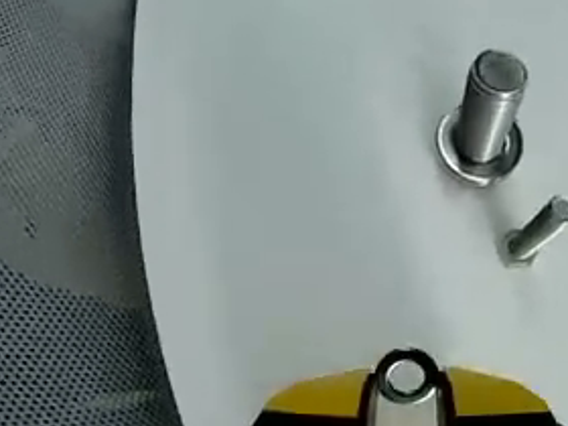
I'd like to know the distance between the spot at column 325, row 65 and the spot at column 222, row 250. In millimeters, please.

Approximately 107 millimeters.

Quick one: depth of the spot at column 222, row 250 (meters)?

I'd estimate 0.200 meters.

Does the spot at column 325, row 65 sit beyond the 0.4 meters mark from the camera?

No.

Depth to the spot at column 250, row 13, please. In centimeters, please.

The spot at column 250, row 13 sits about 24.0 centimeters away.

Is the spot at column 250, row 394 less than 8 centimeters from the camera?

No.

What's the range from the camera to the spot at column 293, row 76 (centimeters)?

21.7 centimeters.

